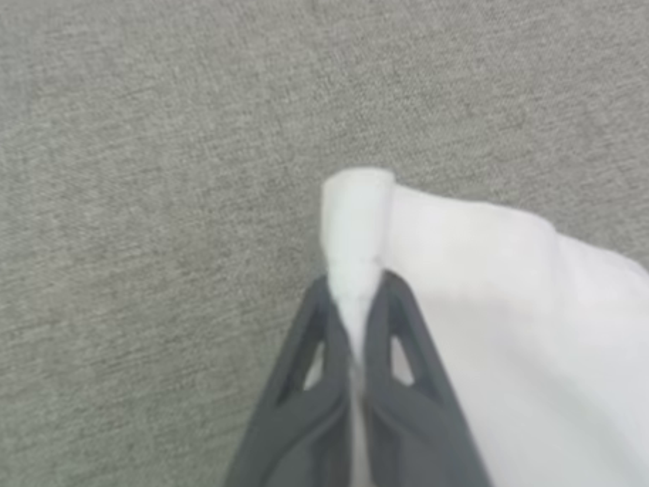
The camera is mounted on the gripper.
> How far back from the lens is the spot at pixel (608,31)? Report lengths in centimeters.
19.5 cm or so.
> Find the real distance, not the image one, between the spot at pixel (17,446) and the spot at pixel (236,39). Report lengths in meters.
Just about 0.112 m.
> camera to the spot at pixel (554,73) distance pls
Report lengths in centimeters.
Somewhere near 18.8 cm.
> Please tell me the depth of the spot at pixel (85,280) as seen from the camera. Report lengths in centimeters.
16.0 cm, roughly.
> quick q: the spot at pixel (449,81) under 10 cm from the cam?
no
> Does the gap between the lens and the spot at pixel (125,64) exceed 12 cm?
yes
